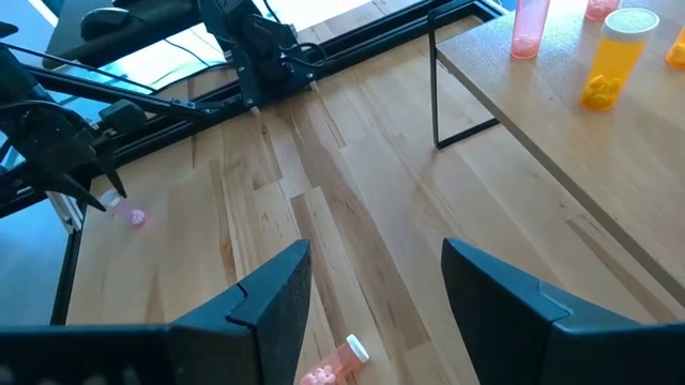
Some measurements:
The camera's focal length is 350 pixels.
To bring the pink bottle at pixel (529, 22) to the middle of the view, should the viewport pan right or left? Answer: Right
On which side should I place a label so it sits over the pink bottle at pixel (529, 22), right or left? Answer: Right
